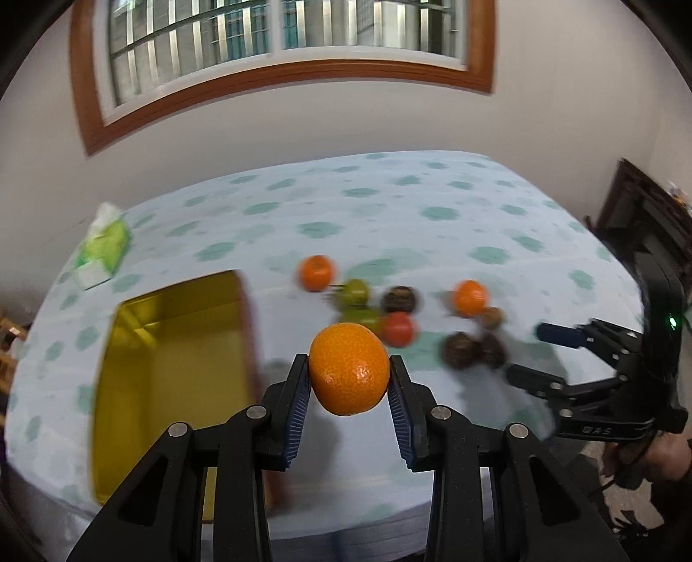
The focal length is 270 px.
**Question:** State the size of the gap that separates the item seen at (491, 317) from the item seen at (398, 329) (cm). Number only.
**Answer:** 8

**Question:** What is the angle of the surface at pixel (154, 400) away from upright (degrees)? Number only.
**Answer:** 89

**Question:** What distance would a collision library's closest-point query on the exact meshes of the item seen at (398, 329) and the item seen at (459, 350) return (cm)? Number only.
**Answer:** 3

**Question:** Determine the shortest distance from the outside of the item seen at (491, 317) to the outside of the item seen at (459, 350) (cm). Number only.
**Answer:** 3

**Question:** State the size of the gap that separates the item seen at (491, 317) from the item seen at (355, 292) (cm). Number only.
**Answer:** 12

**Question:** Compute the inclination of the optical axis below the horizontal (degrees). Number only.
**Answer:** 45

